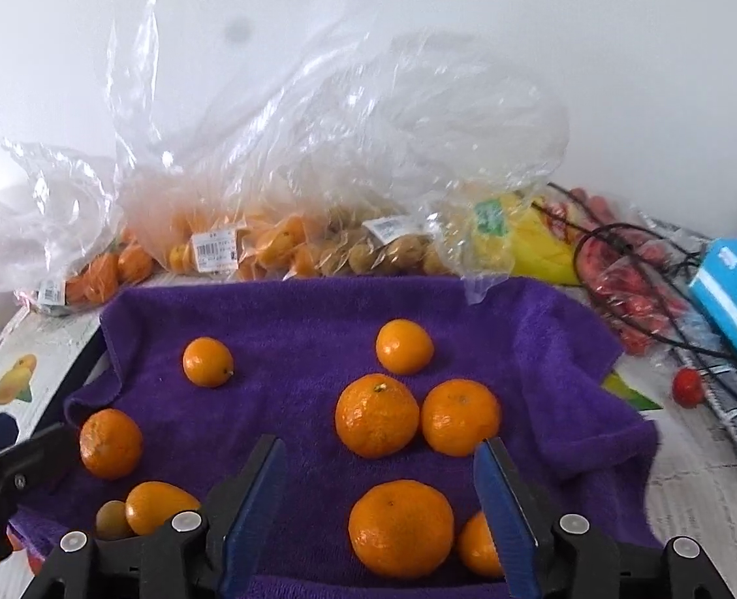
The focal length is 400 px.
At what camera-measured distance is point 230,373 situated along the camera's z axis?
0.809 ft

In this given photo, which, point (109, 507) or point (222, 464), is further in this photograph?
point (222, 464)

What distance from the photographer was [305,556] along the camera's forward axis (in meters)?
0.16

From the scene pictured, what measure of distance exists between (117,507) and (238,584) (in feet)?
0.49

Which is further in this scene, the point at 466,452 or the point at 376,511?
the point at 466,452

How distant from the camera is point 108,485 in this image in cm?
18.5

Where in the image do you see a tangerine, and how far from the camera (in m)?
(401,528), 0.136 m

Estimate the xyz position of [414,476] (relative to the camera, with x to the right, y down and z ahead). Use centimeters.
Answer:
(2.3, 9.0, 18.9)

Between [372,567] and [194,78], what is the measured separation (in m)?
0.46

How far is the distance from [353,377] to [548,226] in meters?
0.21

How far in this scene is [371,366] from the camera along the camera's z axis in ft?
0.83

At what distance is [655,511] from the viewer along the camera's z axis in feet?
0.51

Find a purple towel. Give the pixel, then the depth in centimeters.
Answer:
[307,315], 28.7 centimeters

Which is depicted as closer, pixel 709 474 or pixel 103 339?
pixel 709 474

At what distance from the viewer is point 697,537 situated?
5.23 inches

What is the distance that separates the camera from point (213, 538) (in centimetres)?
6.5

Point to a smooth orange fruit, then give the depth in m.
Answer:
(156, 505), 0.153 m

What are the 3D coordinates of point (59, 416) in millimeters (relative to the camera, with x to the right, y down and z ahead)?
(-211, 71, 204)

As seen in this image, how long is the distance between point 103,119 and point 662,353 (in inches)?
24.43

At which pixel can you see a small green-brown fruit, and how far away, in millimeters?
(113, 517), 151 millimeters

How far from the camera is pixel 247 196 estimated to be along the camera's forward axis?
0.30m
